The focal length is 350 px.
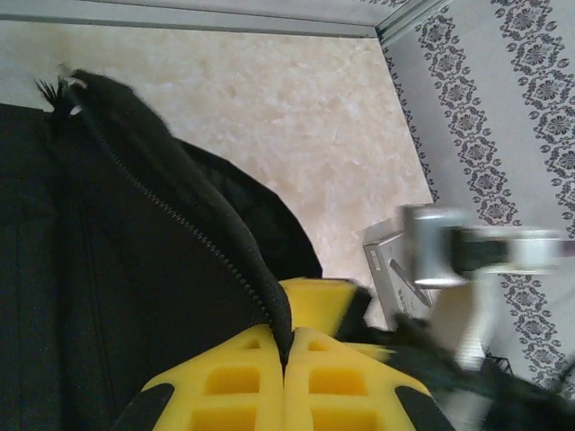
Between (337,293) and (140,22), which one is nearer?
(337,293)

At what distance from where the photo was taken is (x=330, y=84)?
1.866ft

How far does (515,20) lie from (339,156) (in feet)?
1.211

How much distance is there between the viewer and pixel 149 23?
1.346 ft

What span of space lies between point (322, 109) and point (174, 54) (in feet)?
0.759

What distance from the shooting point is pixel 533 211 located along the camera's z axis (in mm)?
624

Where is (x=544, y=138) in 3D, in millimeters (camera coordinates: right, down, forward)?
(438, -133, 583)

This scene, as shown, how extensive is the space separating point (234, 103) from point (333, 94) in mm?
193

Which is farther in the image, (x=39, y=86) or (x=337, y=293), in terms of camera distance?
(x=39, y=86)

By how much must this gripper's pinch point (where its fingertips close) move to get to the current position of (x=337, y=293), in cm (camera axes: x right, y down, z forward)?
(3.5, 1.3, 13.1)

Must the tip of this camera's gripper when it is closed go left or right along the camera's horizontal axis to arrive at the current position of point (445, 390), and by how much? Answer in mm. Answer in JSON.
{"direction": "right", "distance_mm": 64}

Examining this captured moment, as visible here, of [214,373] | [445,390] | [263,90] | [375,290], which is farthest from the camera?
[375,290]

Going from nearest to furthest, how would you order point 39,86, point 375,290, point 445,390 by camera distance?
point 445,390 → point 39,86 → point 375,290

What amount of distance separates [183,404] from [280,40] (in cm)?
54.9

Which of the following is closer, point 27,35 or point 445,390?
point 445,390

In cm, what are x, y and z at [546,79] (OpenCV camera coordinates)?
(42.4, -22.3, 55.9)

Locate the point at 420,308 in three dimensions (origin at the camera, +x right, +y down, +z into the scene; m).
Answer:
(0.216, 0.139, 0.545)

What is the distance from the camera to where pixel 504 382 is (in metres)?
0.175

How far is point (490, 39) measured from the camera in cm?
60.1

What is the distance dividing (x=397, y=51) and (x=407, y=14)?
0.238 ft

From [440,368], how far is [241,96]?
15.92 inches

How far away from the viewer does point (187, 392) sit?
62 millimetres

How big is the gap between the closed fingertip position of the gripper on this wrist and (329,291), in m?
0.134

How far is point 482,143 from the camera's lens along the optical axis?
658mm

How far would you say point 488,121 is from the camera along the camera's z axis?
63.9cm

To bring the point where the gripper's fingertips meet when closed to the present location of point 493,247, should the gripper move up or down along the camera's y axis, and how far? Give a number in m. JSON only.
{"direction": "up", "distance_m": 0.022}

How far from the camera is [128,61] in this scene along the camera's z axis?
0.382 metres
